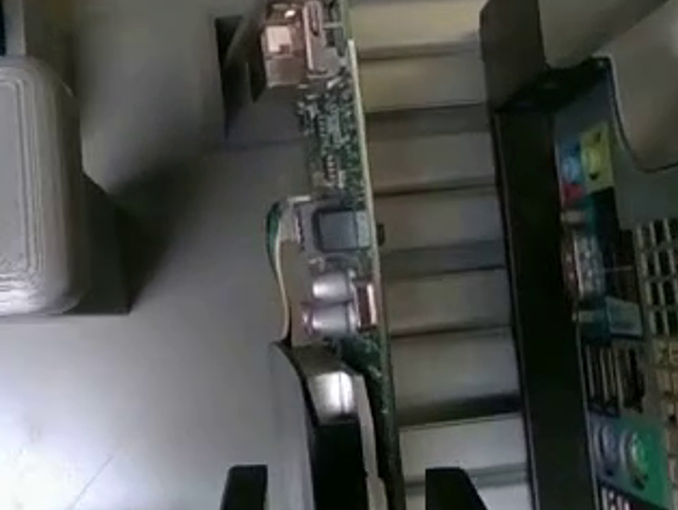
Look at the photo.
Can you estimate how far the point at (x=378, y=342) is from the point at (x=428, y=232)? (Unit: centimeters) 9.5
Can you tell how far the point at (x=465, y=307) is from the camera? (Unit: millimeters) 241
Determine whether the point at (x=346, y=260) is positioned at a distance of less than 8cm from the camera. No.
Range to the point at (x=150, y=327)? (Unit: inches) 8.9
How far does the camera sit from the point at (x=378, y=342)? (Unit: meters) 0.150
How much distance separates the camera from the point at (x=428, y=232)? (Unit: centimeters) 24.0
